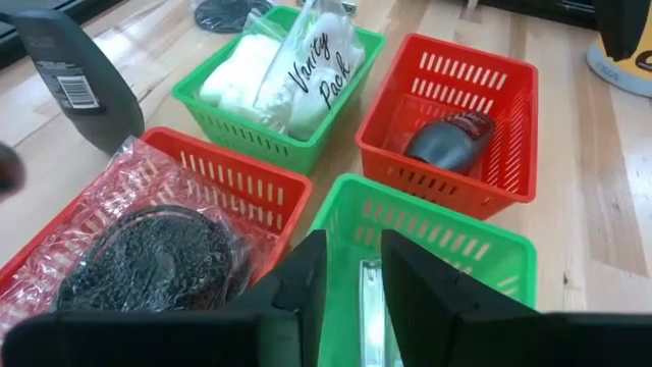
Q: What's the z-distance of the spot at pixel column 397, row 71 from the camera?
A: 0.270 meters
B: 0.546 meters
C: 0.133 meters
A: A: 0.270 meters
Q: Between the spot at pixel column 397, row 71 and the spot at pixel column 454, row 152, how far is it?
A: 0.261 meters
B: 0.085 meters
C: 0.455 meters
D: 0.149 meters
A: B: 0.085 meters
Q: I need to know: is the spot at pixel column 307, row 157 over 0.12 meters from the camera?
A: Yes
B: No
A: A: Yes
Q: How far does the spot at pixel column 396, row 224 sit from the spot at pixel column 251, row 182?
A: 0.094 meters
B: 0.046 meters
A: A: 0.094 meters
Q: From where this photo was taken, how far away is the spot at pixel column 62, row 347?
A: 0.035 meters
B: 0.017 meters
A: A: 0.035 meters
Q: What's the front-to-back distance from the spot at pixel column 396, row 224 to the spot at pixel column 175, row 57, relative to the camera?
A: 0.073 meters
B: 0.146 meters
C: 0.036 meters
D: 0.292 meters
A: B: 0.146 meters
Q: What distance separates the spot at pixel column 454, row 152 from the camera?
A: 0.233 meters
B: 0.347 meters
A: A: 0.233 meters
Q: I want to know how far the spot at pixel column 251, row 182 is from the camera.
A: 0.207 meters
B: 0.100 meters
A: A: 0.207 meters
